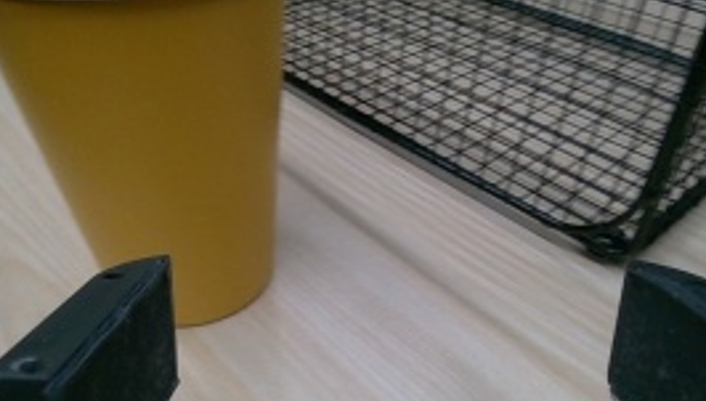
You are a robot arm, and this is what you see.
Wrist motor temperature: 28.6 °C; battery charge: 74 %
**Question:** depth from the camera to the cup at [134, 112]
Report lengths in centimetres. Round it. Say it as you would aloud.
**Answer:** fourteen centimetres

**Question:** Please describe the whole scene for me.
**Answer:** A mustard-yellow, cup-shaped object that narrows toward its base stands on a pale wood-grain surface at the left. A black wire mesh basket is behind it to the right. The two dark fingers of a gripper show at the lower left and lower right, with open space between them.

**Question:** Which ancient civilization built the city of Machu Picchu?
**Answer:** The Inca

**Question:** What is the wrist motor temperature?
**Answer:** 28.6 °C

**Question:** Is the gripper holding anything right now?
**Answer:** No, nothing is between its fingers

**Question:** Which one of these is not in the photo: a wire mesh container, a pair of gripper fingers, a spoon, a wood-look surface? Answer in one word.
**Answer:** Spoon

